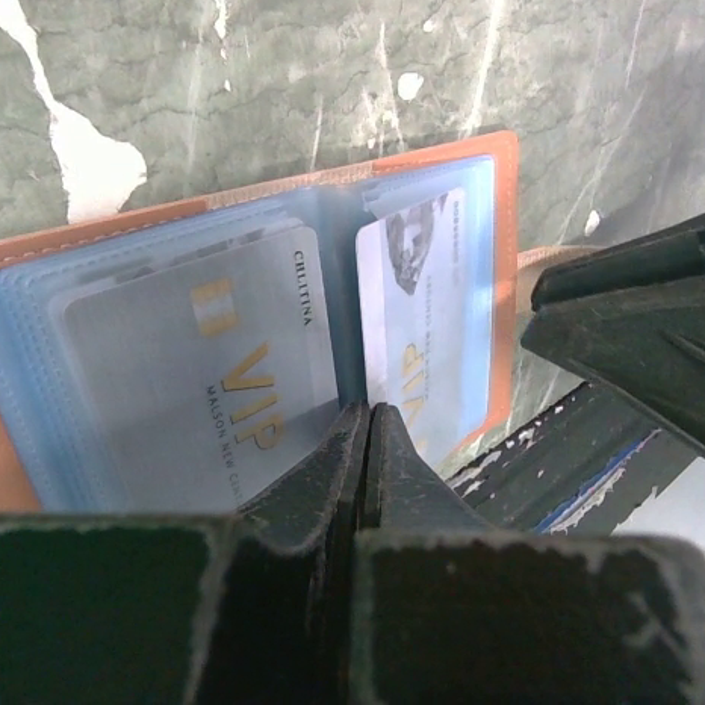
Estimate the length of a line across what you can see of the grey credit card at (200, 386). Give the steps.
Physical span ≈ 5.1 cm
Endpoints: (93, 419), (331, 348)
Span in pixels = √((331 - 93)² + (419 - 348)²) = 248 px
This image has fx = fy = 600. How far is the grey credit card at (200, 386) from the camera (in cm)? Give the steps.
Distance from the camera = focal length × physical span / span in pixels = 600 × 5.1 / 248 = 12.3 cm
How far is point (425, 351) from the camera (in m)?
0.167
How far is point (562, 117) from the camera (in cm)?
19.7
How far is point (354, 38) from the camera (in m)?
0.137
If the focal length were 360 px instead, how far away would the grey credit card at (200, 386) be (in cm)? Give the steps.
Distance from the camera = focal length × physical span / span in pixels = 360 × 5.1 / 248 = 7.4 cm
